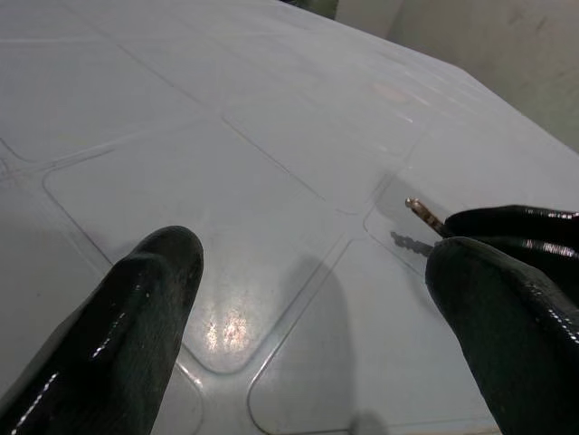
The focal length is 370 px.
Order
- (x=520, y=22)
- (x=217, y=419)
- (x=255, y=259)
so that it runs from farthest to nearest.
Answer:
(x=520, y=22) → (x=255, y=259) → (x=217, y=419)

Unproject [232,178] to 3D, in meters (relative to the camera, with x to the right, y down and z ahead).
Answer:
(-0.031, -0.019, 0.184)

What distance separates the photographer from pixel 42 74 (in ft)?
0.642

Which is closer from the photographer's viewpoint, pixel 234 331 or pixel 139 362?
pixel 139 362

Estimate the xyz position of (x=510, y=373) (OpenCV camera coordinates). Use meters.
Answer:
(0.042, 0.030, 0.070)

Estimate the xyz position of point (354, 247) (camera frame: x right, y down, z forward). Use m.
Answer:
(0.028, 0.015, 0.175)

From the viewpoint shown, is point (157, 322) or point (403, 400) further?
point (403, 400)

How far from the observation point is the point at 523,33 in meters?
1.027

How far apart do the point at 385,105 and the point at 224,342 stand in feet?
1.104

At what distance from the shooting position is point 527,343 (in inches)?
2.58

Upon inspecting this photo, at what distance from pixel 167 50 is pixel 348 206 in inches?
8.00

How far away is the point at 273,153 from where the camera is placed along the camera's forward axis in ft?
0.720

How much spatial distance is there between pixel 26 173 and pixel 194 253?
0.090m

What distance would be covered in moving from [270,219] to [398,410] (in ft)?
0.300

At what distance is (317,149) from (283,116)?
44mm

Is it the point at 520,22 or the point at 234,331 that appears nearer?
the point at 234,331

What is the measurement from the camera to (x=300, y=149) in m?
0.235

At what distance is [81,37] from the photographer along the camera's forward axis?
252mm

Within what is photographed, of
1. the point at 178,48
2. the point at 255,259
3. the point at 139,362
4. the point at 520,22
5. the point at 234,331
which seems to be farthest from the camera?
the point at 520,22

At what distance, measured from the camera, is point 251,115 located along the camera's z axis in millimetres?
249

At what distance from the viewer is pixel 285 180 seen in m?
0.200

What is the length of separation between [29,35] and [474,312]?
28.5cm

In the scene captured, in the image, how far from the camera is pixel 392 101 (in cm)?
40.8
